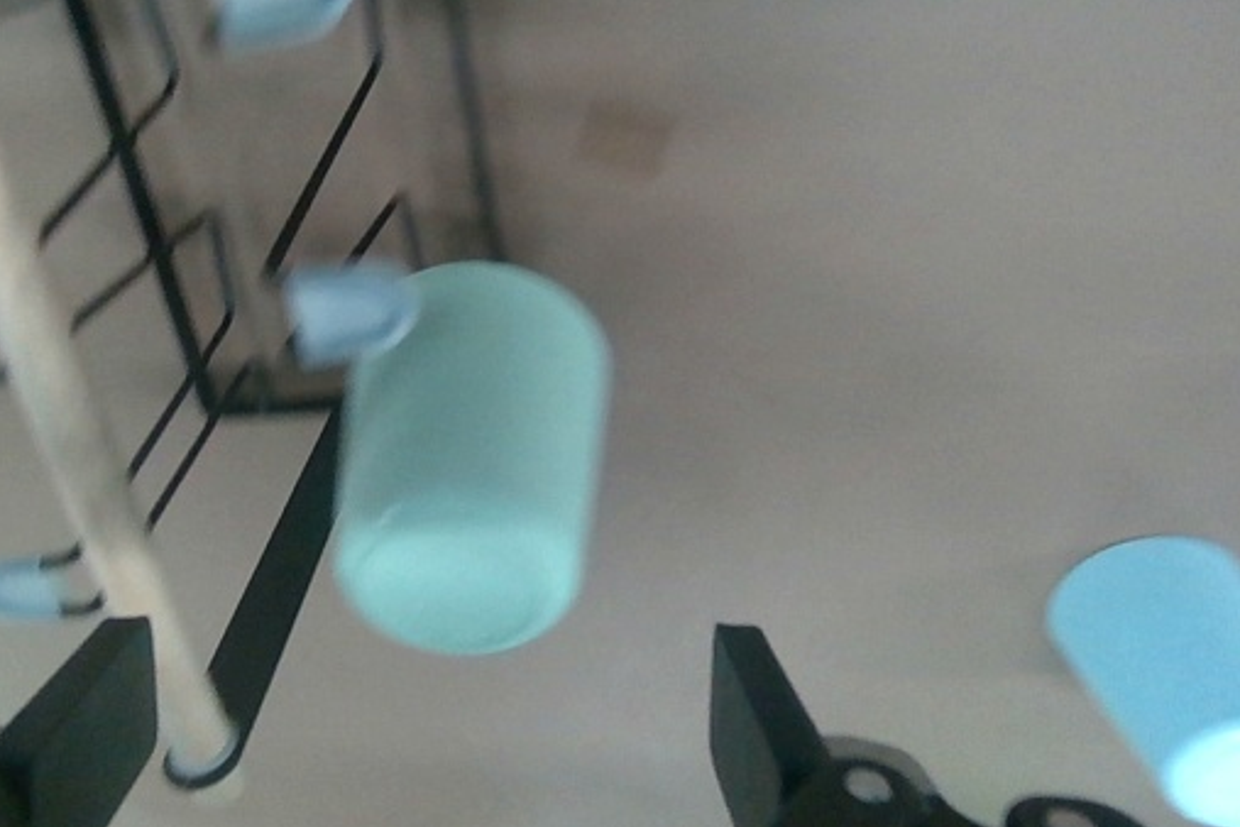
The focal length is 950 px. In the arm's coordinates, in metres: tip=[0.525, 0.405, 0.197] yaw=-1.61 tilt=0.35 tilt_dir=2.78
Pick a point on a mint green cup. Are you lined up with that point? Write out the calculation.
Mint green cup: pixel (470, 456)
Spot straight below the gripper: (492, 409)
Error right in the image ≈ -0.004 m
Error up in the image ≈ -0.006 m
Image right, in the arm's axes = (cos(yaw), sin(yaw)) = (cos(-1.61), sin(-1.61)) = (-0.039, -0.999)
Image up, in the arm's axes = (-sin(yaw), cos(yaw)) = (0.999, -0.039)
Move = error right × image right + error up × image up = -0.004 × (-0.039, -0.999) + (-0.006) × (0.999, -0.039) = (-0.006, 0.004) m
Target = tip + move = (0.525, 0.405) + (-0.006, 0.004) = (0.519, 0.409) m
Length of the move = √((-0.006)² + 0.004²) = 0.007 m
Lined up (within 0.02 m)? 0.007 < 0.02, so yes
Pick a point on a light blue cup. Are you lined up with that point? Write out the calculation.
Light blue cup: pixel (1180, 676)
Spot straight below the gripper: (492, 409)
Error right in the image ≈ 0.238 m
Error up in the image ≈ -0.146 m
Image right, in the arm's axes = (cos(yaw), sin(yaw)) = (cos(-1.61), sin(-1.61)) = (-0.039, -0.999)
Image up, in the arm's axes = (-sin(yaw), cos(yaw)) = (0.999, -0.039)
Move = error right × image right + error up × image up = 0.238 × (-0.039, -0.999) + (-0.146) × (0.999, -0.039) = (-0.155, -0.232) m
Target = tip + move = (0.525, 0.405) + (-0.155, -0.232) = (0.370, 0.173) m
Length of the move = √((-0.155)² + (-0.232)²) = 0.279 m
Lined up (within 0.02 m)? 0.279 ≥ 0.02, so no
